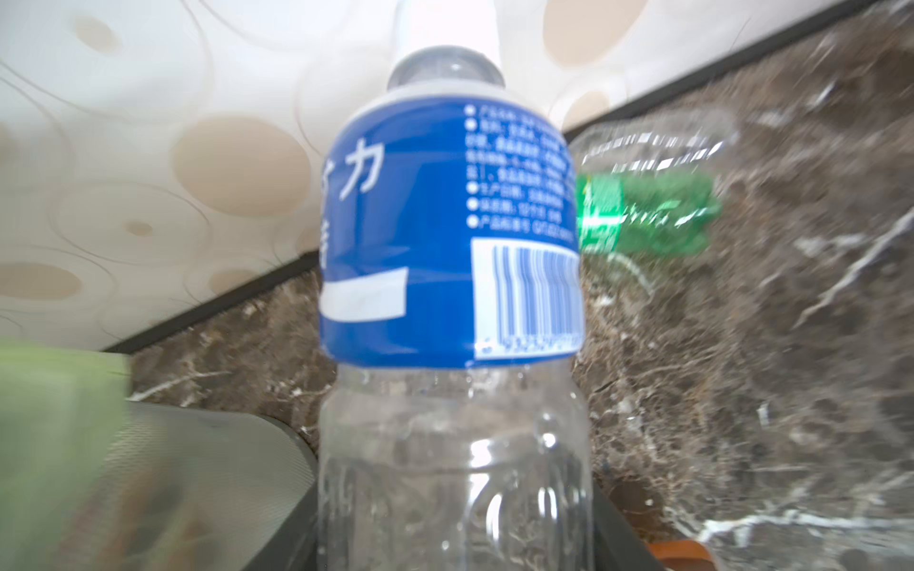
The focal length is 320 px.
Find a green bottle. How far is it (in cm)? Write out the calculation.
Position in the image: (639, 212)
Endpoints: (648, 174), (650, 252)
Apparent size = sqrt((650 - 648)**2 + (252 - 174)**2) = 78 px
Physical size ~ 5.7 cm
Distance = focal length * physical size / apparent size = 320 * 5.7 / 78 = 23.4 cm
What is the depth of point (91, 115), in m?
0.21
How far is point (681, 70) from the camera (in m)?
0.35
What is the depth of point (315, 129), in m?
0.28
